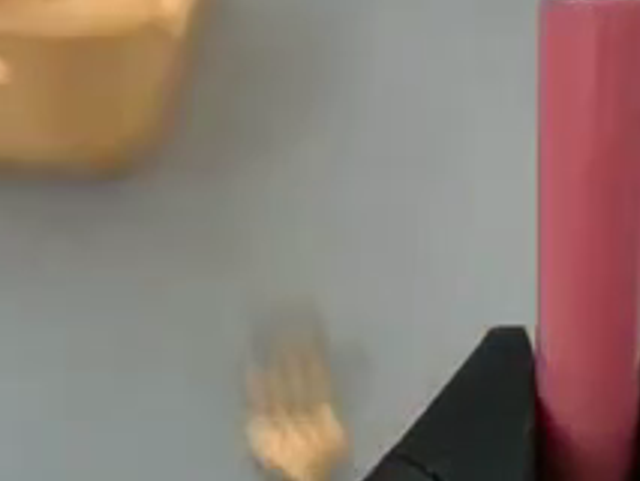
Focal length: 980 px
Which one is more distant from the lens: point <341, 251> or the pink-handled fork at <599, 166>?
Point <341, 251>.

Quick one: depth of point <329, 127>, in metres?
About 0.404 metres.

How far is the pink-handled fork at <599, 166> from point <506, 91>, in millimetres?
About 365 millimetres.

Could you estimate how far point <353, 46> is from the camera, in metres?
About 0.442 metres.

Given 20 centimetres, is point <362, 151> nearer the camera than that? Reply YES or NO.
NO.

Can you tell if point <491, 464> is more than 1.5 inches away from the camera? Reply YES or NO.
YES.

